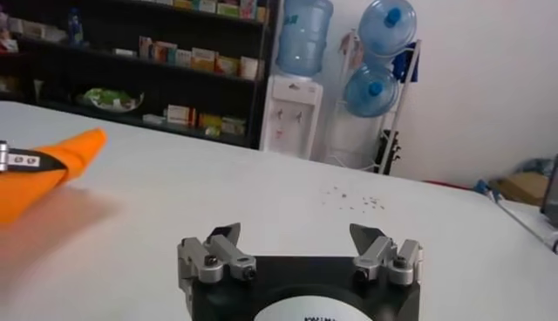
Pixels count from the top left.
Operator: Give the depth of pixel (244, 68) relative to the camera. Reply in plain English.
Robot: Estimated at 5.4 feet.
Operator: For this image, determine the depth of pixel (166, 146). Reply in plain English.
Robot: I'd say 2.0 feet.
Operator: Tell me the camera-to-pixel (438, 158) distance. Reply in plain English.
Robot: Roughly 6.5 feet from the viewpoint.
